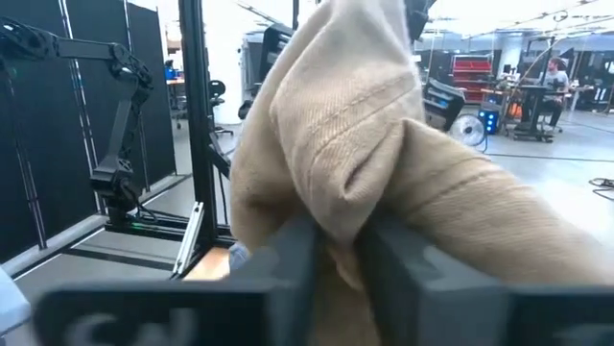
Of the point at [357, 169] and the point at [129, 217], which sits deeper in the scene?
the point at [129, 217]
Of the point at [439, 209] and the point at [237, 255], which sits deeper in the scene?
the point at [237, 255]
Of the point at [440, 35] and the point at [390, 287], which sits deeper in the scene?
the point at [440, 35]
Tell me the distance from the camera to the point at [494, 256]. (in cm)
about 7.9 centimeters
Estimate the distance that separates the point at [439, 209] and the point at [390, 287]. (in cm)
about 2.5 centimeters
